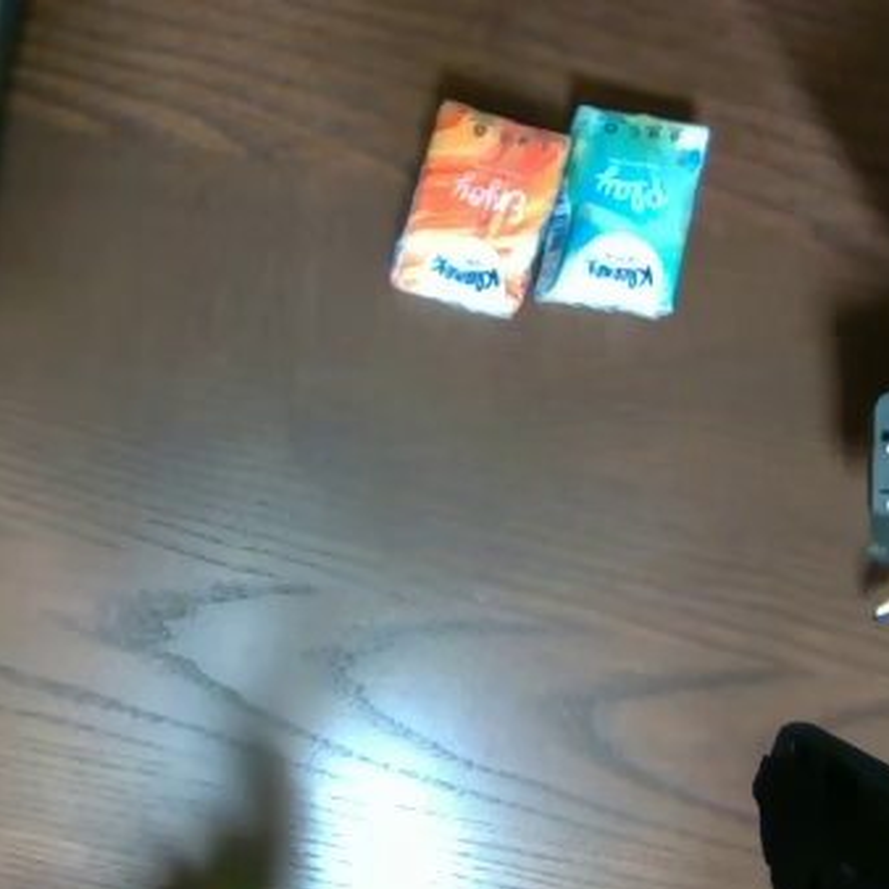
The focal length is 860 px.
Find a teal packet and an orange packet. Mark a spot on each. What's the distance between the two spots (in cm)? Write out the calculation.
Teal packet: at (622, 219), depth ≈ 32.5 cm
Orange packet: at (485, 193), depth ≈ 33.1 cm
Difference in the image plane ≈ 5.3 cm
Depth difference = 33.1 − 32.5 = 0.6 cm
Total distance = √(difference in the image plane² + depth difference²) = √(5.3² + 0.6²) = 5.3 cm
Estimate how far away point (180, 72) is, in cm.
36.1
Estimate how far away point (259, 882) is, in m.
0.407
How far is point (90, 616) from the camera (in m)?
0.395
